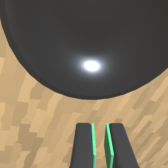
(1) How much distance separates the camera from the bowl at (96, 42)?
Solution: roughly 127 mm
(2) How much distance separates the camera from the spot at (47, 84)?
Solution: roughly 103 mm
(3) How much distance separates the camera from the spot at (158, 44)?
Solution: roughly 123 mm
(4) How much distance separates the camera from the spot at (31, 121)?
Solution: roughly 159 mm
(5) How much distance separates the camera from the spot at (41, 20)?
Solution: roughly 105 mm
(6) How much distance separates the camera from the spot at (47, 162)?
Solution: roughly 198 mm
